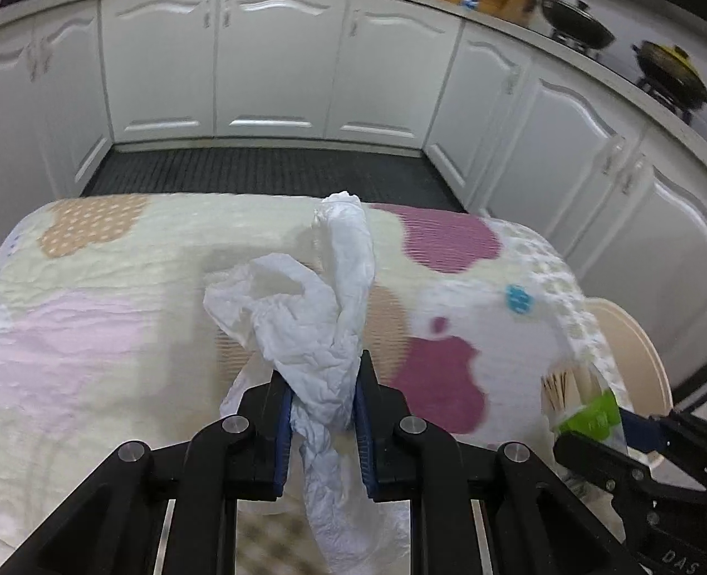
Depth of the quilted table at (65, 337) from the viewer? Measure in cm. Approximately 16.6 cm.
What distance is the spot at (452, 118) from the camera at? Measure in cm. Approximately 122.7 cm.
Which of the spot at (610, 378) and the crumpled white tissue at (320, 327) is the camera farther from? The spot at (610, 378).
